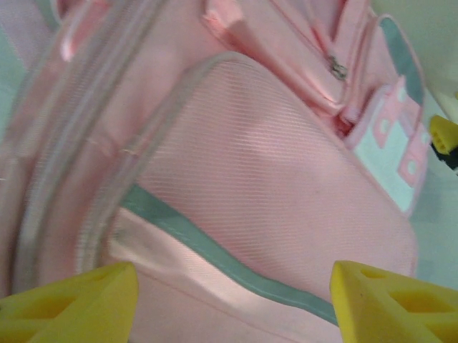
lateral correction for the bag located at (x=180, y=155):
left
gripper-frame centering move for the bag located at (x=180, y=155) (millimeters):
22 to the left, 28 up
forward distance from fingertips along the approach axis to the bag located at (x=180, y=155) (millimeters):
38
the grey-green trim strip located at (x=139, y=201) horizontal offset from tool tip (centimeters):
4 to the left
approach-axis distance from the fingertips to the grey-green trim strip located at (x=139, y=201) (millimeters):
20
